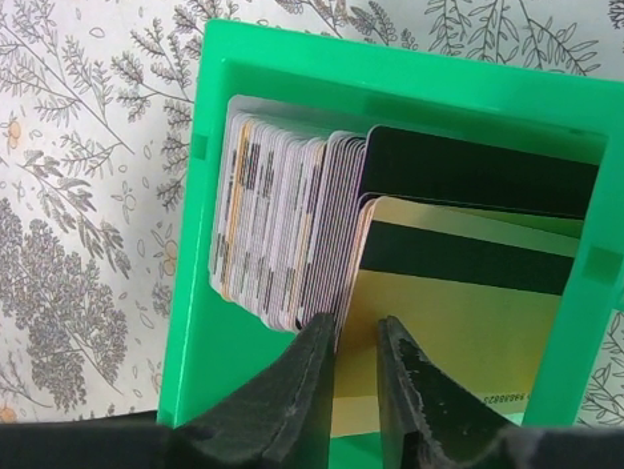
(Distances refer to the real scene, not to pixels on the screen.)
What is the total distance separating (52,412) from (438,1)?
1.080ft

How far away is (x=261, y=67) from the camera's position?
0.158 metres

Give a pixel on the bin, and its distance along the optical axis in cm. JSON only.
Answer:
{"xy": [426, 71], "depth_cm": 12.7}

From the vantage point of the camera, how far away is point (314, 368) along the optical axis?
0.333ft

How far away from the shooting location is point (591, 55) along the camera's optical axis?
17.7 centimetres

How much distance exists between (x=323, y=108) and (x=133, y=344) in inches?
8.14

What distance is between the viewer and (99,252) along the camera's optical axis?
0.325 meters

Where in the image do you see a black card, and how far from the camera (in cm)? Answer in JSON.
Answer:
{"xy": [483, 172], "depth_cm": 14.5}

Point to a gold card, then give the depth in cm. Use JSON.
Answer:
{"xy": [468, 313], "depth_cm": 14.7}

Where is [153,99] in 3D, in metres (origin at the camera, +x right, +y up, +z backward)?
(-0.076, 0.065, -0.288)

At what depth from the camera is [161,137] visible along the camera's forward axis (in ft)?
0.945

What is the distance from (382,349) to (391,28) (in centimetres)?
14.0

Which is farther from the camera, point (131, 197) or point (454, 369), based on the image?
point (131, 197)

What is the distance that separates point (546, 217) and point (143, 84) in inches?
8.44

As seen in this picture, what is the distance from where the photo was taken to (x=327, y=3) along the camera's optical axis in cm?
22.9

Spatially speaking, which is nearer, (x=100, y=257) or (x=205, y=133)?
(x=205, y=133)

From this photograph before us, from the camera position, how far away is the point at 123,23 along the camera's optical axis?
0.294 meters

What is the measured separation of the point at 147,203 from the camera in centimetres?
29.9

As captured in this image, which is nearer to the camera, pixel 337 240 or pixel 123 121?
pixel 337 240

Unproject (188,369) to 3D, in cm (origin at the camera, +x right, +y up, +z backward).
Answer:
(-3.8, -4.2, -18.3)
